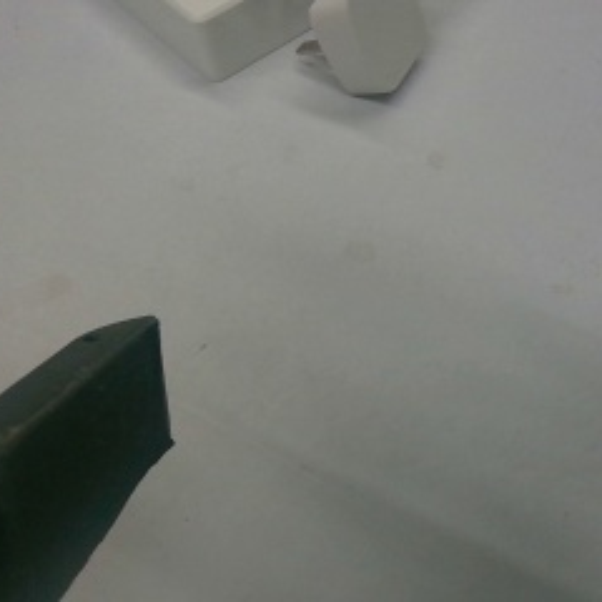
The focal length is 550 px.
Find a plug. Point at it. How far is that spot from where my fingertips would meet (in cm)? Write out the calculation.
Where the fingertips would meet: pixel (415, 342), depth: about 11.2 cm
Plug: pixel (369, 41), depth: about 17.4 cm
Ahead = object depth - fingertip depth = 17.4 - 11.2 = 6.2 cm
Right of the fingertips: about -0.9 cm
Down from the fingertips: about -9.2 cm
Total distance = sqrt(ahead^2 + right^2 + down^2) = sqrt(6.2^2 + (-0.9)^2 + (-9.2)^2) = 11.1 cm
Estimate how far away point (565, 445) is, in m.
0.14
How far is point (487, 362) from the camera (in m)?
0.15
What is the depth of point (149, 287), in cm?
15.7
